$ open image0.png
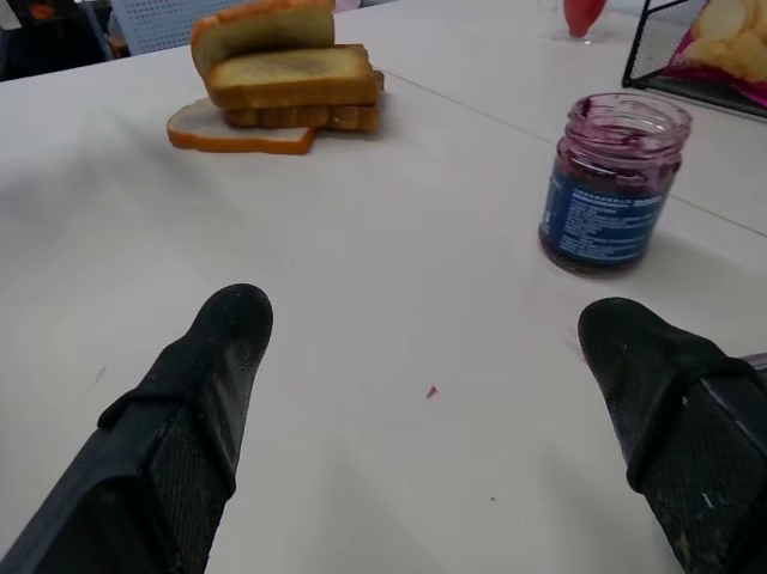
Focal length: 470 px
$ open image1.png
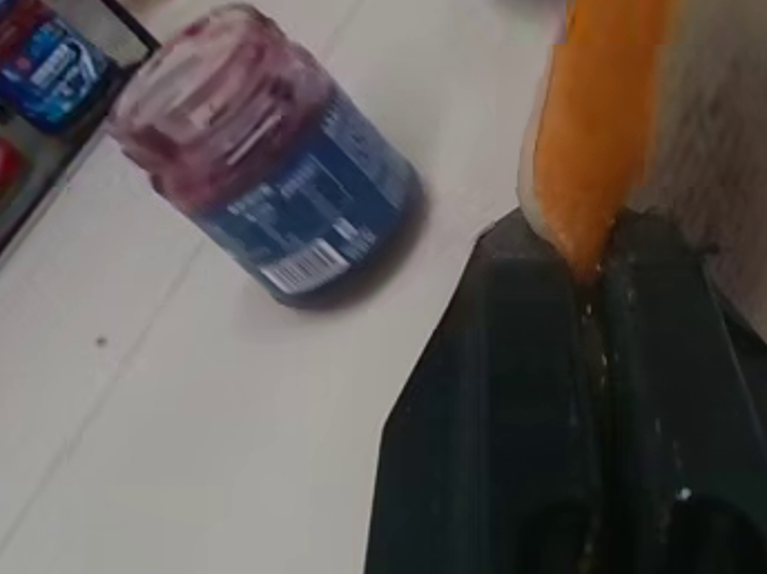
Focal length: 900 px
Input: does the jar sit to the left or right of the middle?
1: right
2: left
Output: 2
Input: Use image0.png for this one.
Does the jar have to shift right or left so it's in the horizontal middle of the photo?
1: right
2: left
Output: 2
